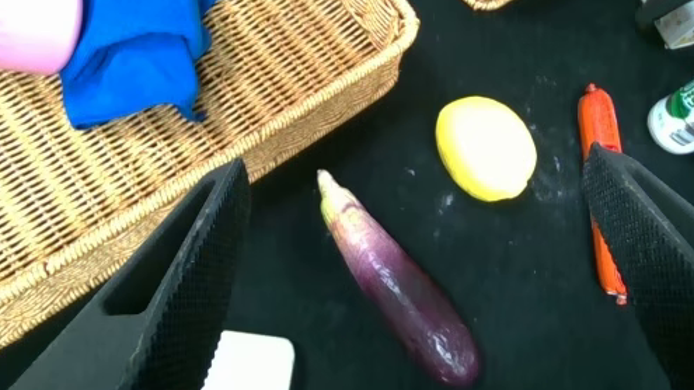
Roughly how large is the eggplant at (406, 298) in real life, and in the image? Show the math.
True size ≈ 16.2 cm
Opposite edges: (320, 190), (473, 382)
Size in the image = √((473 − 320)² + (382 − 190)²) = 246 px
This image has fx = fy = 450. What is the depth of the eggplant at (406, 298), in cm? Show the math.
Distance = focal length × true size / size in the image = 450 × 16.2 / 246 = 29.6 cm
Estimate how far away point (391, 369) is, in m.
0.309
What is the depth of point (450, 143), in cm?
32.0
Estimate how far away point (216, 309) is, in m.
0.097
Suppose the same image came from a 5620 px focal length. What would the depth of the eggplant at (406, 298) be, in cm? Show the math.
Distance = focal length × true size / size in the image = 5620 × 16.2 / 246 = 370.1 cm
